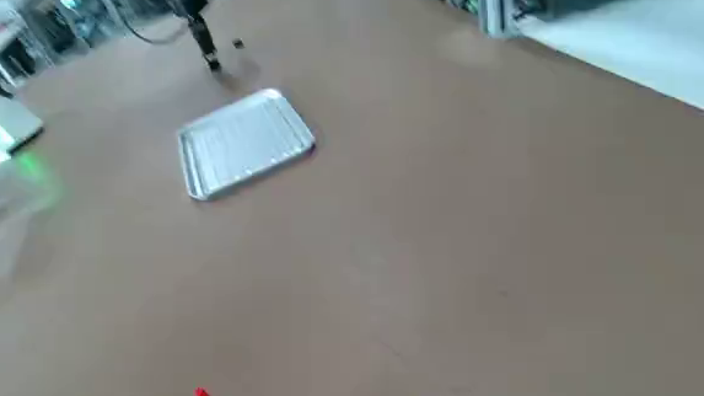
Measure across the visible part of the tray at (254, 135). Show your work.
Real span: about 20.3 cm
Edge pixels: (183, 168), (299, 115)
Span in pixels = sqrt((299 - 183)^2 + (168 - 115)^2) = 128 px
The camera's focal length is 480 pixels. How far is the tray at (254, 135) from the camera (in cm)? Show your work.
Distance = focal length * real span / span in pixels = 480 * 20.3 / 128 = 76.1 cm
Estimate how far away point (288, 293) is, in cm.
49.5
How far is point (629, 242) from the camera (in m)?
0.41
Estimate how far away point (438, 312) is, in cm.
41.9
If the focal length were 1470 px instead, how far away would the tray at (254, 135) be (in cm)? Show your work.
Distance = focal length * real span / span in pixels = 1470 * 20.3 / 128 = 233.1 cm
